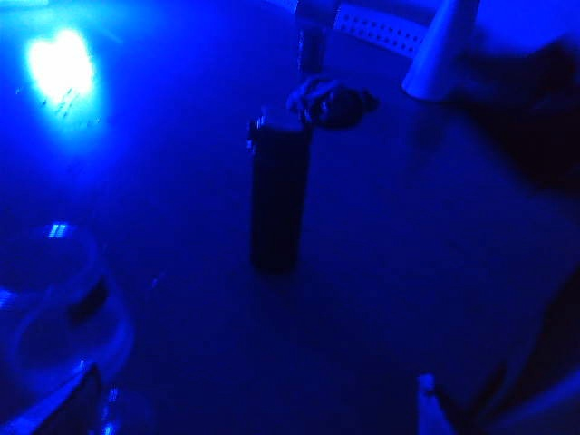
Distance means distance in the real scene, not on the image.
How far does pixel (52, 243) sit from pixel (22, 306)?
4.6 centimeters.
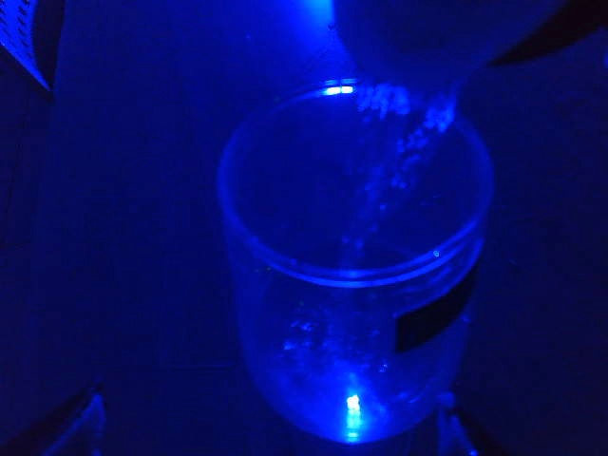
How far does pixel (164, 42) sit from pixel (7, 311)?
39.6 centimeters.
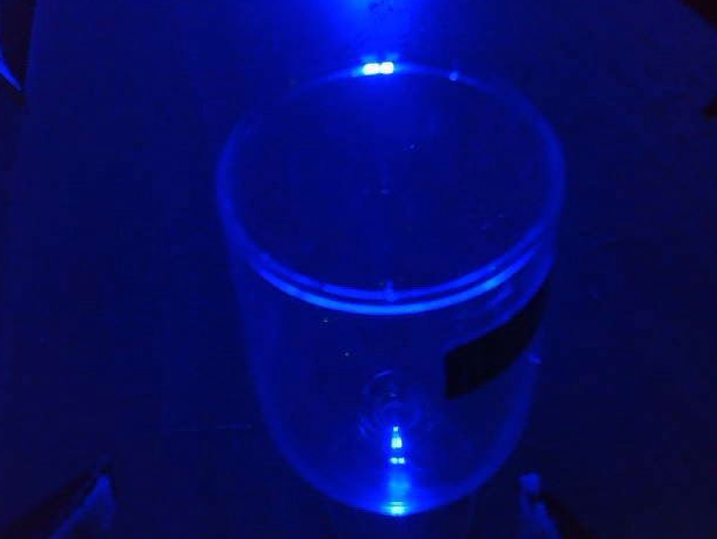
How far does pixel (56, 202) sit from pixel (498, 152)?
35.3 centimeters.
